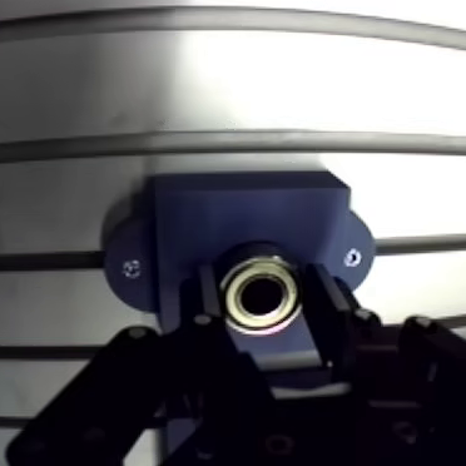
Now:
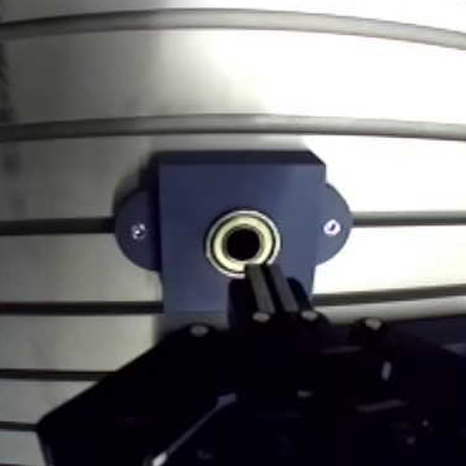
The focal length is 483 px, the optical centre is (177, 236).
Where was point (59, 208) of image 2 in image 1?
[39, 241]
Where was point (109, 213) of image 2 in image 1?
[98, 246]
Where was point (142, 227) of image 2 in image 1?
[136, 263]
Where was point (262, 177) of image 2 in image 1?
[276, 203]
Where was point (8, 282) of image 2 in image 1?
out of view
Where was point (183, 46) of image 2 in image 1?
[180, 51]
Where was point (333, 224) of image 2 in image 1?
[354, 255]
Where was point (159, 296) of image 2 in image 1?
hidden
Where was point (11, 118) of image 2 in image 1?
out of view
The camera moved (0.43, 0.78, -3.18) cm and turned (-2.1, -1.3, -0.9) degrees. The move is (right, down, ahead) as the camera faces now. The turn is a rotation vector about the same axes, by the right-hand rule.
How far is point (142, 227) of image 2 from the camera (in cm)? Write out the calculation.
In image 1: (136, 263)
Lens distortion: small
With the camera's turn undone = (136, 263) rotated by (2.1, 1.3, 0.9) degrees = (147, 245)
Disparity in y = 245 − 227 = 18 px
Pixels from centre = 245 − 236 = 9 px
Depth = (focal length × move down − pixels from centre × move ahead) / disparity = (483 × 0.78 − 9 × (-3.18)) / 18 = (376.74 − (-28.62)) / 18 = 405.36 / 18 = 22.5 cm
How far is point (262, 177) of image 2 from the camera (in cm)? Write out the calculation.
In image 1: (276, 203)
Lens distortion: small
With the camera's turn undone = (276, 203) rotated by (2.1, 1.3, 0.9) degrees = (288, 187)
Disparity in x = 288 − 262 = 26 px
Pixels from centre = 288 − 177 = 111 px
Depth = (focal length × move right − pixels from centre × move ahead) / disparity = (483 × 0.43 − 111 × (-3.18)) / 26 = (207.69 − (-352.98)) / 26 = 560.67 / 26 = 21.6 cm
